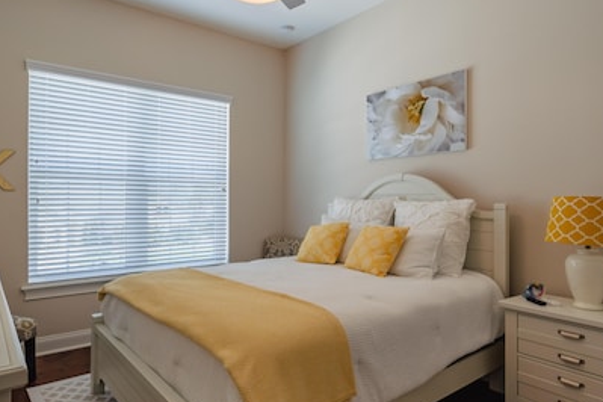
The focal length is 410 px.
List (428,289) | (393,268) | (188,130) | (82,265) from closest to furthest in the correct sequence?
(428,289) → (393,268) → (82,265) → (188,130)

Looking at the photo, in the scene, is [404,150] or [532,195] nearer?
[532,195]

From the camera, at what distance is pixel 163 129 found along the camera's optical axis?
12.1 feet

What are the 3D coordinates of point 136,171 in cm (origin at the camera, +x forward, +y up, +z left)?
(351, 26, 148)

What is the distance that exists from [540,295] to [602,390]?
0.51m

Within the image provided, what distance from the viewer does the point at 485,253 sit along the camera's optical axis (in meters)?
2.80

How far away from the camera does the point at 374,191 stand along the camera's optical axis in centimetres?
349

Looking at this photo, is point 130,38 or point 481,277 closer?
point 481,277

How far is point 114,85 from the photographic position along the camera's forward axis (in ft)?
11.0

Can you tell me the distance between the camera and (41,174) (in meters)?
3.01

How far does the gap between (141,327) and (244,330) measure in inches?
27.4

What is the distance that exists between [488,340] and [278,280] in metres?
1.25

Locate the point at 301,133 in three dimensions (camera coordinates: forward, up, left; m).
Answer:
(4.35, 0.71, 0.02)

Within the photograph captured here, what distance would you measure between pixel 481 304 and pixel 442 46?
1904 mm

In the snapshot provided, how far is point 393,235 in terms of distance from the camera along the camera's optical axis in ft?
8.83

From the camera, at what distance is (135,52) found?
3453 millimetres

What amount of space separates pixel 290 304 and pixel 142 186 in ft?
7.68

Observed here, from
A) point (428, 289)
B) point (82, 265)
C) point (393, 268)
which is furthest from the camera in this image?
point (82, 265)

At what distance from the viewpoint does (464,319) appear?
2.26 m

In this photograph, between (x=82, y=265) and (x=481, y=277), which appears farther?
(x=82, y=265)

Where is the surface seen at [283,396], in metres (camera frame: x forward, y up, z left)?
(1.33, -0.65, 0.06)

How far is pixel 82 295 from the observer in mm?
3154

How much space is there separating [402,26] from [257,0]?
1.73 metres
